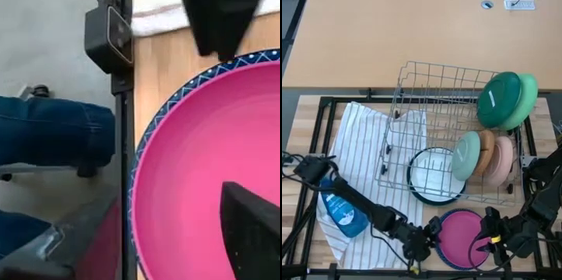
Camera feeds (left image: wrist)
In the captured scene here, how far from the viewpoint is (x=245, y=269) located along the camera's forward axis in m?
0.084

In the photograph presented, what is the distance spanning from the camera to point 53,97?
1308 millimetres

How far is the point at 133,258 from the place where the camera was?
0.274 meters

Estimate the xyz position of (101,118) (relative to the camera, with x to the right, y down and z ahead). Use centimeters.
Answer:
(-10.2, -5.8, 89.6)

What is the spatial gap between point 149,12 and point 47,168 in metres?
0.965

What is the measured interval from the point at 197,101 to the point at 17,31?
57.57 inches

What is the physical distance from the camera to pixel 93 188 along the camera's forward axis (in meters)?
1.119

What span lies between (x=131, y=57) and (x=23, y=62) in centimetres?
124.9

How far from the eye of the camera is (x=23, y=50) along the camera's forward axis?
1.461 m

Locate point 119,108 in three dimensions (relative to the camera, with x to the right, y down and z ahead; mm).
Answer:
(-20, -30, 324)

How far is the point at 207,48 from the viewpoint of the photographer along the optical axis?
0.805ft

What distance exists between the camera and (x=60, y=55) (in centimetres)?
135.6

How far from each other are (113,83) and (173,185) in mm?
131

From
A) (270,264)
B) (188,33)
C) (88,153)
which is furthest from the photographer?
(88,153)

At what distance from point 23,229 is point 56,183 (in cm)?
46.7

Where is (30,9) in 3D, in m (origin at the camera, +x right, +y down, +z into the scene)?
(-0.498, -0.593, 1.523)

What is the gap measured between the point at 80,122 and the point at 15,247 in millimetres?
327

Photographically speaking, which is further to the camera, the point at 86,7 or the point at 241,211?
the point at 86,7

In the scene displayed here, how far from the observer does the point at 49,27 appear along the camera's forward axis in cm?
143.5

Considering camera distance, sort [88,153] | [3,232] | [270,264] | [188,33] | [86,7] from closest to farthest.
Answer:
[270,264]
[188,33]
[3,232]
[88,153]
[86,7]

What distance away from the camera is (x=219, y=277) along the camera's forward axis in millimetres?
228

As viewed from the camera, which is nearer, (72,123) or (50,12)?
(72,123)

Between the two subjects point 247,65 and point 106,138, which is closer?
point 247,65
